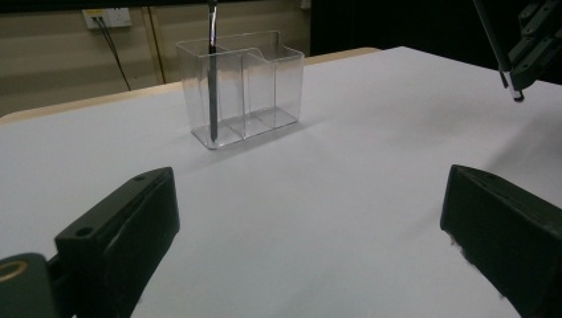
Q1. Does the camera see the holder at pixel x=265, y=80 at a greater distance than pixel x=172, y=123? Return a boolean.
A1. false

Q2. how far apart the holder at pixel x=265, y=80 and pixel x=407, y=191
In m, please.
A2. 0.179

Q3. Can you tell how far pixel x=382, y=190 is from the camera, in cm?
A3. 26.4

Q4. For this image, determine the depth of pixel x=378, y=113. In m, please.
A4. 0.398

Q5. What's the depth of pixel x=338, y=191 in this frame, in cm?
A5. 26.1

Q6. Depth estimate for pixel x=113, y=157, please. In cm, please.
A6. 29.6

